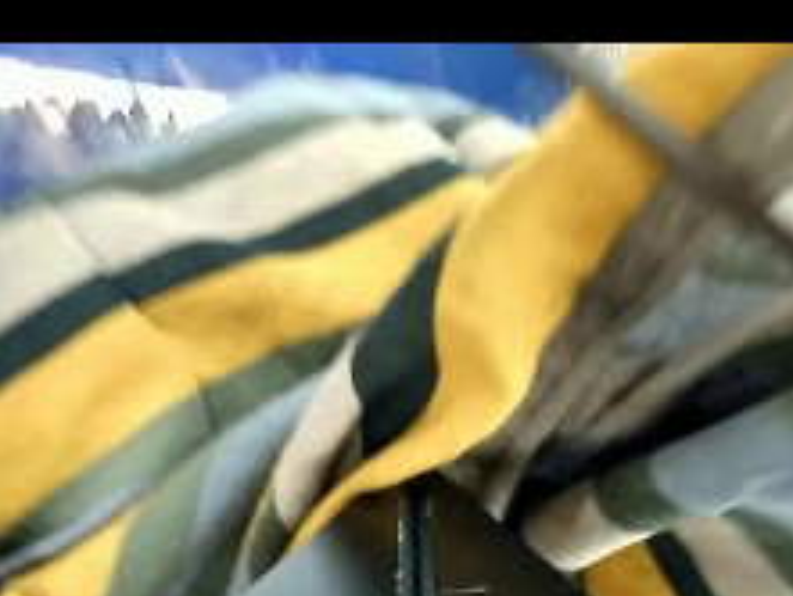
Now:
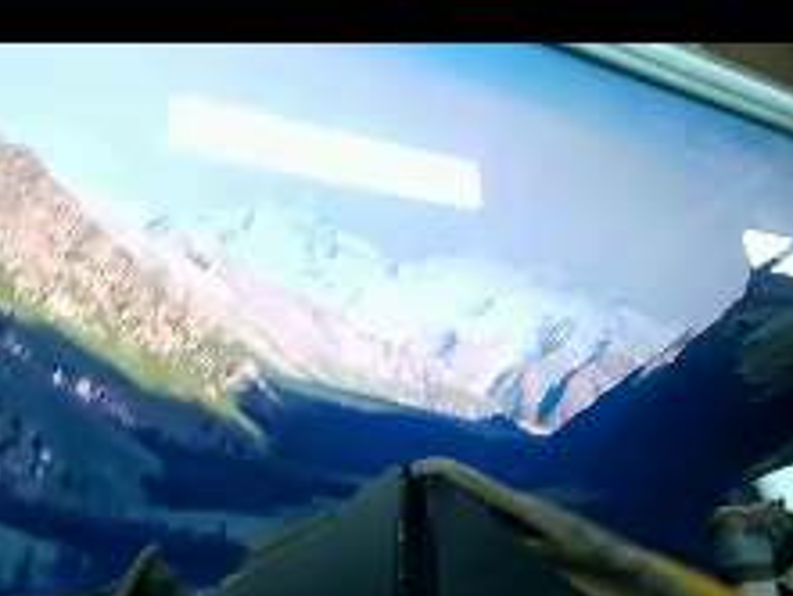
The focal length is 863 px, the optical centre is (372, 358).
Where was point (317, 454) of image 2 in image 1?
out of view
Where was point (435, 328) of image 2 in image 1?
out of view
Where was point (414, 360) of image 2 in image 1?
out of view
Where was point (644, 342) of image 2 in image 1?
out of view
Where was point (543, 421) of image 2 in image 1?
out of view
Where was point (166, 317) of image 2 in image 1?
out of view
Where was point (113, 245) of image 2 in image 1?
out of view
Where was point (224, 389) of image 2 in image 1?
out of view
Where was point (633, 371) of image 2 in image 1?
out of view
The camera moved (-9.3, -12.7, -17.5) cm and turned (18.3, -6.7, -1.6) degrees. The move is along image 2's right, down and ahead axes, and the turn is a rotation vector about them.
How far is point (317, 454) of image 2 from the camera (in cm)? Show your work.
Same point in image 1: out of view, so can't triangulate
Estimated depth ≈ 55.4 cm
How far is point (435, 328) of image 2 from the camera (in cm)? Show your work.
Same point in image 1: out of view, so can't triangulate
Estimated depth ≈ 66.5 cm
